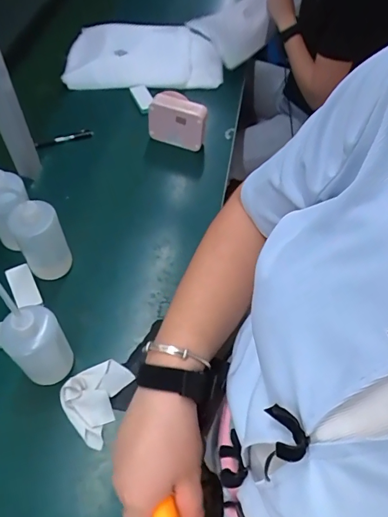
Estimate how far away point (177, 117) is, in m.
0.894
